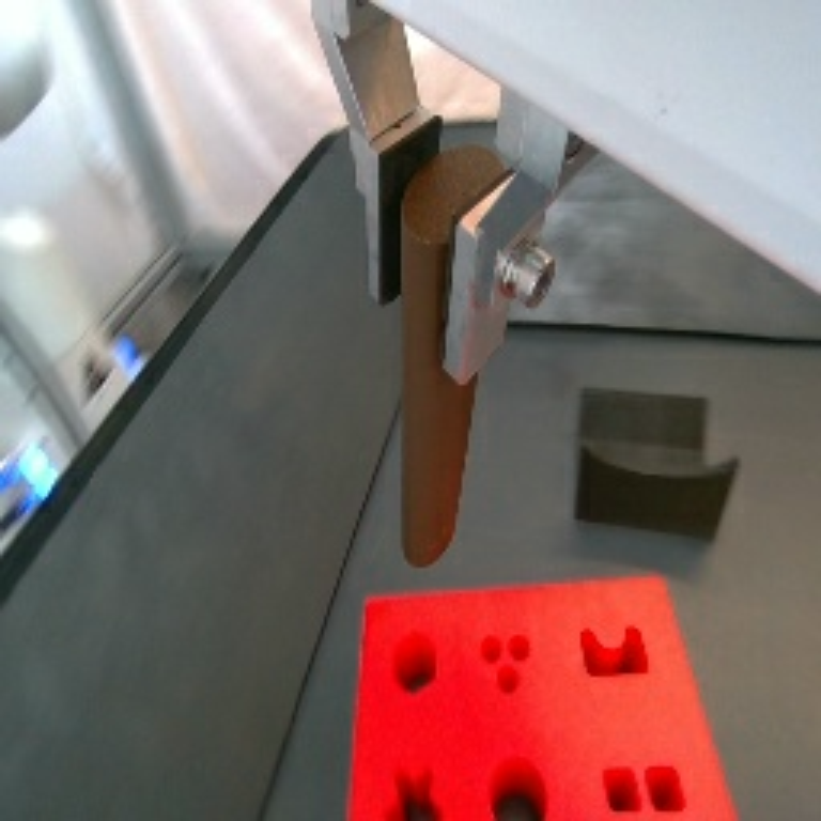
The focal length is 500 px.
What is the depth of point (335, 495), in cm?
50.1
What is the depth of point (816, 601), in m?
0.40
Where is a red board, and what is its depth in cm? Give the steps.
Location: (572, 703)
Edge pixels: (360, 699), (697, 699)
Apparent size = 697 - 360 = 337 px
Actual size ≈ 22.5 cm
Depth = focal length · actual size / apparent size = 500 · 22.5 / 337 = 33.4 cm
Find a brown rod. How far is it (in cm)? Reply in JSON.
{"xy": [437, 412], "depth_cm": 16.4}
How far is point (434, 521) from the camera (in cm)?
21.5
